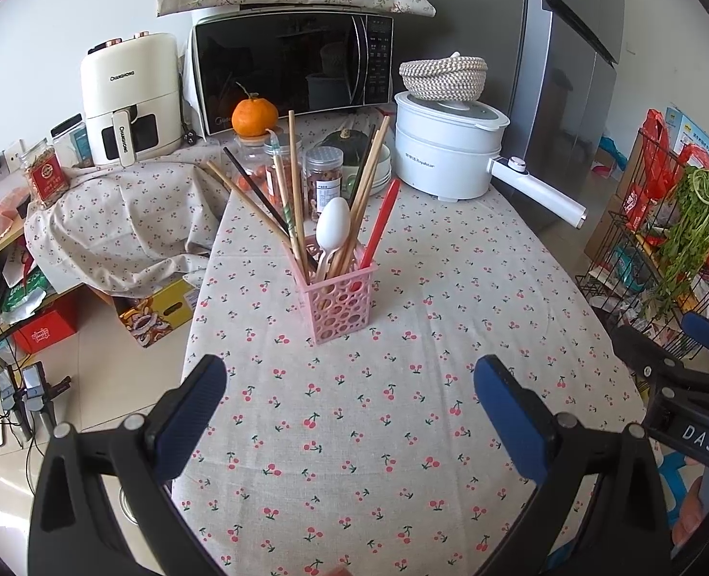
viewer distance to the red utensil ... 24.7 centimeters
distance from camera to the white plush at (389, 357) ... Not found
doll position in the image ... Doll not found
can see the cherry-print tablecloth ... 1
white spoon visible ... 1
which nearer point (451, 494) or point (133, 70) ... Point (451, 494)
